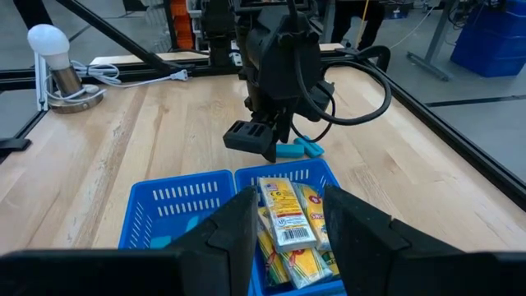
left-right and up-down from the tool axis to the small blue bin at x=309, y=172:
right 4.7 centimetres and down 9.0 centimetres
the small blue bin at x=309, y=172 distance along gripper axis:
21.0 centimetres
